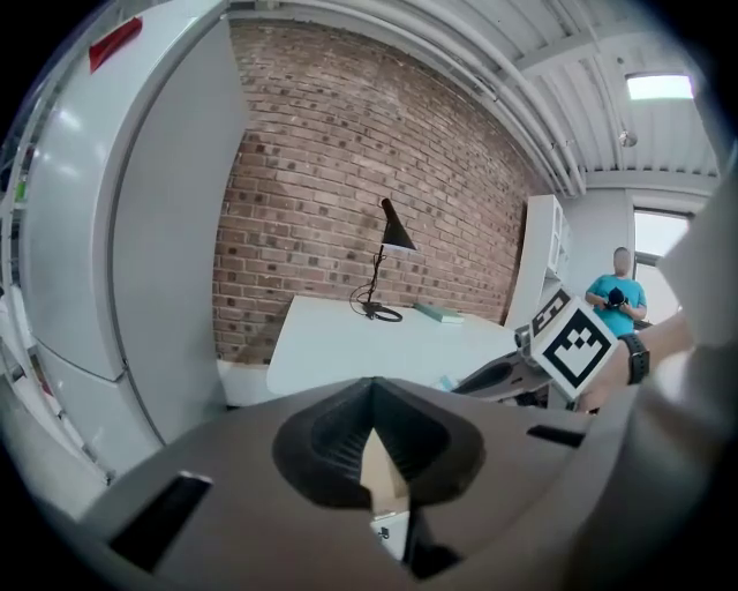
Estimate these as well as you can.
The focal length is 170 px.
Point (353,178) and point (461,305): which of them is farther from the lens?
Point (461,305) is further.
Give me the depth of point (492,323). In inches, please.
It's roughly 39.3 inches from the lens.
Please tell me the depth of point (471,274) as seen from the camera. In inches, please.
It's 45.2 inches away.
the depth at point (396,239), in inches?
Looks like 24.5 inches.
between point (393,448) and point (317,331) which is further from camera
Probably point (317,331).
